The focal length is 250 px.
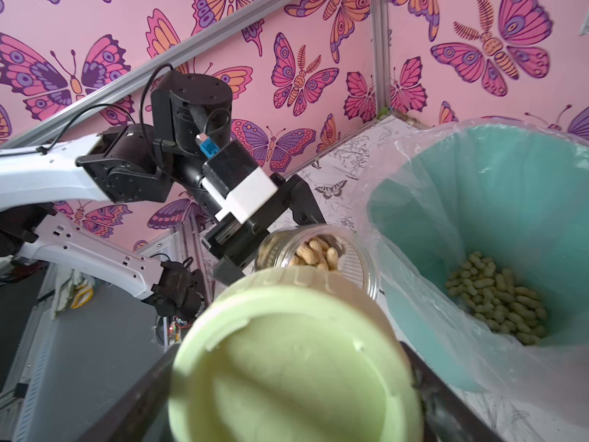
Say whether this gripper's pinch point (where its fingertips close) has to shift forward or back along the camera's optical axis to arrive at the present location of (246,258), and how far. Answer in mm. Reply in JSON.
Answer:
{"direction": "forward", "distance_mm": 145}

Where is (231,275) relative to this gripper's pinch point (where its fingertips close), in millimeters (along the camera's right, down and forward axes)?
(-55, -3, 128)

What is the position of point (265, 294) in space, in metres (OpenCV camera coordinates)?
(-0.008, 0.019, 0.070)

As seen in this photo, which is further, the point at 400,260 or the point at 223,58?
the point at 223,58

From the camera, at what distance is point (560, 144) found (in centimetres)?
26.1

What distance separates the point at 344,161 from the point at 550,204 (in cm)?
49.1

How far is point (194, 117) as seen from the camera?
217 mm

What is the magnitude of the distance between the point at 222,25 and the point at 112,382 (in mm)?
781

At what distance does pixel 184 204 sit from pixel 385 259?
695 millimetres

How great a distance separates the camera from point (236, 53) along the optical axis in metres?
0.599

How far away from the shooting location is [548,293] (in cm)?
35.4

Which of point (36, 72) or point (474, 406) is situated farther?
point (36, 72)

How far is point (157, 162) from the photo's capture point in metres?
0.253

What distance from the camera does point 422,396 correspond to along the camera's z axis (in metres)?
0.073

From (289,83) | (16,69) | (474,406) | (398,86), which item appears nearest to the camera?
(474,406)

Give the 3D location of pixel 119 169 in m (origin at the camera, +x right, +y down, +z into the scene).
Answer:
(-0.179, -0.049, 0.247)

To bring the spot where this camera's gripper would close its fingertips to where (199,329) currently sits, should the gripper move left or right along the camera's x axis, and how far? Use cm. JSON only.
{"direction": "left", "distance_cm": 2.6}

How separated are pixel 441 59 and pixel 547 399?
2.180ft

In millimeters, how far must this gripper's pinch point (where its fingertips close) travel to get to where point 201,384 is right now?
32

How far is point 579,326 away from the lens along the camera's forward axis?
10.96 inches

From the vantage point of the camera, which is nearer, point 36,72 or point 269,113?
point 36,72

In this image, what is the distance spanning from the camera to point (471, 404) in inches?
14.20

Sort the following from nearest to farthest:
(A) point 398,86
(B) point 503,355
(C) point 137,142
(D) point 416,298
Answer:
(B) point 503,355 < (D) point 416,298 < (C) point 137,142 < (A) point 398,86

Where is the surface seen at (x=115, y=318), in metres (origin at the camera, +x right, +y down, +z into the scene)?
(-0.482, 0.245, 0.657)

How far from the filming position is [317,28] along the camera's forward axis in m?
0.642

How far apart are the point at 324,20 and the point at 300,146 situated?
1.041ft

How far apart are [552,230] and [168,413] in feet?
1.389
